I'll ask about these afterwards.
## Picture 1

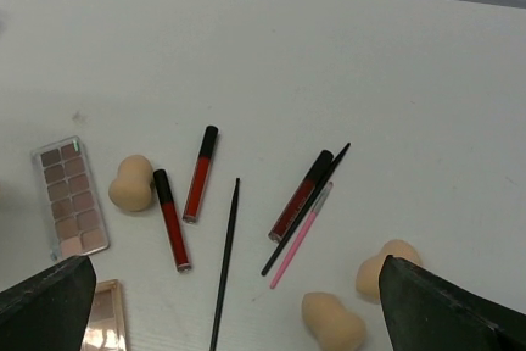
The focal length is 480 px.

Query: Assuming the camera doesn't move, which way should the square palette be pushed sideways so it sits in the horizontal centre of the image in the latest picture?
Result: Right
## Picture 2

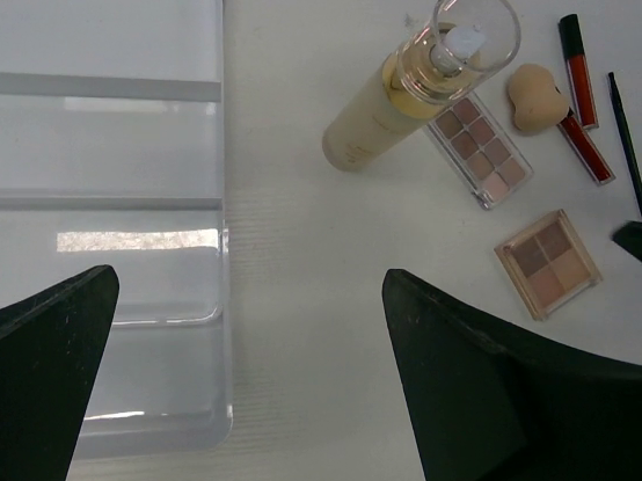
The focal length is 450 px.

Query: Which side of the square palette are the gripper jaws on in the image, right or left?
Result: Left
